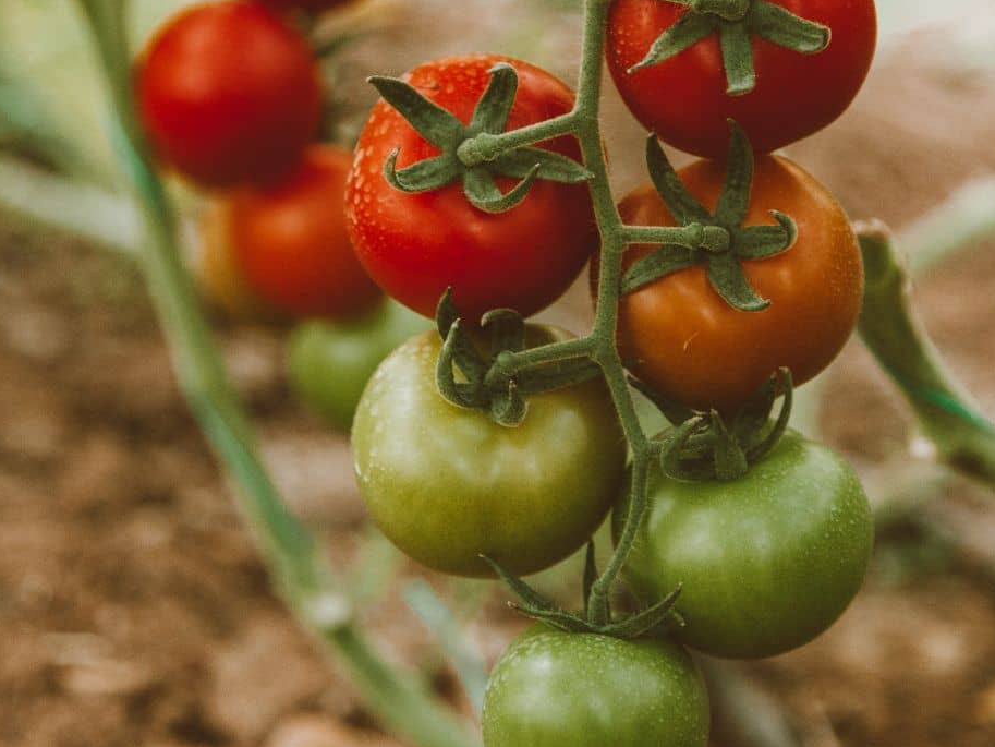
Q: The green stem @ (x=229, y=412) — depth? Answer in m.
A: It's 0.675 meters away.
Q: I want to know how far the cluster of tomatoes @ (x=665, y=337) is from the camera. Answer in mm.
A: Maybe 421 millimeters.
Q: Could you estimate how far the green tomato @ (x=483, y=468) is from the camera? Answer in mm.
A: Depth: 425 millimeters.
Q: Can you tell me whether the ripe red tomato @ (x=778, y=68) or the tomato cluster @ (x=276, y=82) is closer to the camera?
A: Going with the ripe red tomato.
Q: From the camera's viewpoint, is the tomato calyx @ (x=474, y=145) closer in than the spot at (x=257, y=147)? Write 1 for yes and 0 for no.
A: 1
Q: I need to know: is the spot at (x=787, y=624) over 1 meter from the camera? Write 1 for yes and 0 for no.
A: 0
